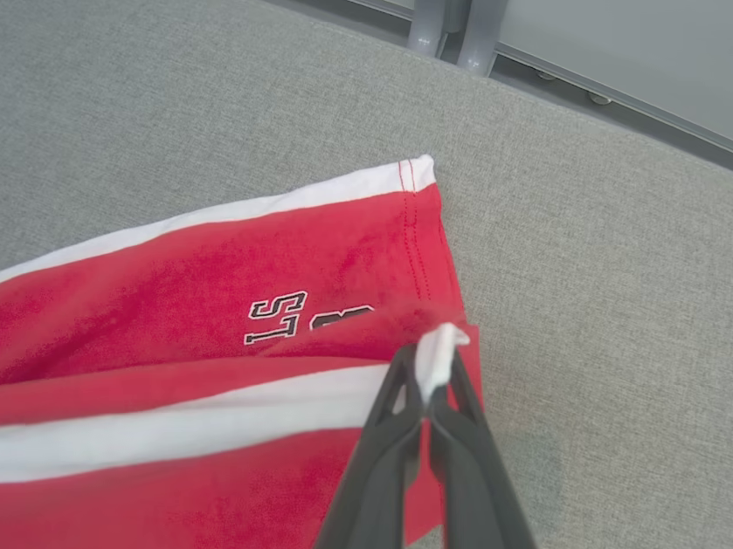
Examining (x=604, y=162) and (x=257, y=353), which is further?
(x=604, y=162)

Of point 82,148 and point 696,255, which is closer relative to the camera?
point 696,255

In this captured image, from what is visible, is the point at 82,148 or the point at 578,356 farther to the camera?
the point at 82,148

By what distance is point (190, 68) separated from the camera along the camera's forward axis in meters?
0.242

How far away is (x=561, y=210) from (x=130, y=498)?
0.742ft

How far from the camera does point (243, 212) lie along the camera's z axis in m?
0.210

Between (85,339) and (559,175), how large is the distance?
9.12 inches

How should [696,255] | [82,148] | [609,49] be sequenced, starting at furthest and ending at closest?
1. [609,49]
2. [82,148]
3. [696,255]

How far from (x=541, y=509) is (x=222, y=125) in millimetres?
236

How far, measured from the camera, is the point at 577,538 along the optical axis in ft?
0.553

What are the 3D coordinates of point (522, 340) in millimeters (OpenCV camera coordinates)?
(73, 31, 194)

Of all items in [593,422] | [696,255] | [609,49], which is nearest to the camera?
[593,422]

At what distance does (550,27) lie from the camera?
497mm

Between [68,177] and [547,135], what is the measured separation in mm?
239

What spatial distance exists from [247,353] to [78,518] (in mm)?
86

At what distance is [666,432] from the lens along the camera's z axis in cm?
18.0

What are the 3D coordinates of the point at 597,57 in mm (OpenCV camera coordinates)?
(271, -257, 501)

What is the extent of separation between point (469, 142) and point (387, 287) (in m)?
0.092

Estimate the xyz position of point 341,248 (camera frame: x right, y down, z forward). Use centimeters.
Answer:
(-1.1, -1.2, 20.1)

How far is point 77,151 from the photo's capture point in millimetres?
228

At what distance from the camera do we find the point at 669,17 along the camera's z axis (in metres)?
0.416

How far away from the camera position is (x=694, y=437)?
0.179 metres

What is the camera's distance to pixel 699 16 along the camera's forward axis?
399 mm
